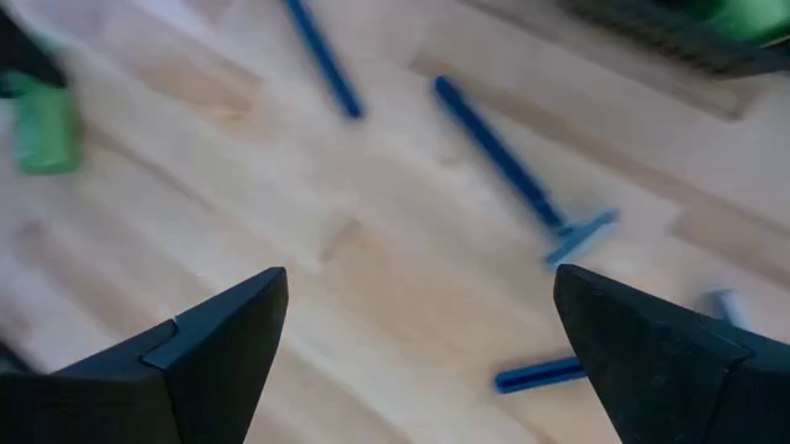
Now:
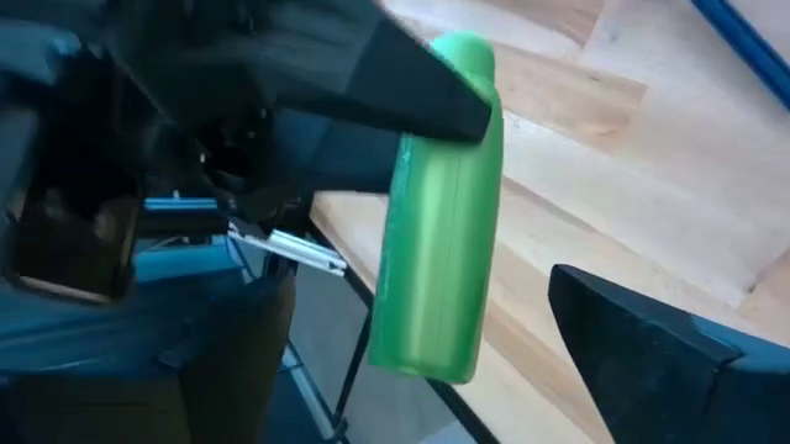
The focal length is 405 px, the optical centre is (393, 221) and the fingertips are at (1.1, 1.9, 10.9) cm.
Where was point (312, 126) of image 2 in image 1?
out of view
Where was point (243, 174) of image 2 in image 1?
out of view
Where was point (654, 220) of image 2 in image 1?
[262, 199]
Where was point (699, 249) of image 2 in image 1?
[292, 227]
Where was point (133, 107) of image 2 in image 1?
out of view
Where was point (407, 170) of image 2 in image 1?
out of view
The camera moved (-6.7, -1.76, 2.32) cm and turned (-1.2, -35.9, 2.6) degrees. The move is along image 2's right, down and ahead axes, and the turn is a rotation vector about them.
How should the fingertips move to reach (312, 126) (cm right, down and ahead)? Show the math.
Match in image 1: out of view, so can't triangulate
Depth ≈ 13.8 cm
Right of the camera = (x - centre x) × depth / focal length = (312 - 393) × 13.8 / 405 = -2.8 cm
Down from the camera = (y - centre y) × depth / focal length = (126 - 221) × 13.8 / 405 = -3.2 cm
Offset = (right, down, depth) - fingertips = (-2.8, -3.2, 13.8) - (1.1, 1.9, 10.9) = (-3.9, -5.1, 2.9) cm
Would closing now pinch that exact spot? no
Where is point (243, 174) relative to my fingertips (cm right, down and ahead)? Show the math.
Match in image 1: out of view, so can't triangulate
Depth ≈ 13.7 cm
Right of the camera = (x - centre x) × depth / focal length = (243 - 393) × 13.7 / 405 = -5.1 cm
Down from the camera = (y - centre y) × depth / focal length = (174 - 221) × 13.7 / 405 = -1.6 cm
Offset = (right, down, depth) - fingertips = (-5.1, -1.6, 13.7) - (1.1, 1.9, 10.9) = (-6.2, -3.5, 2.8) cm
Would closing now pinch that exact spot? no
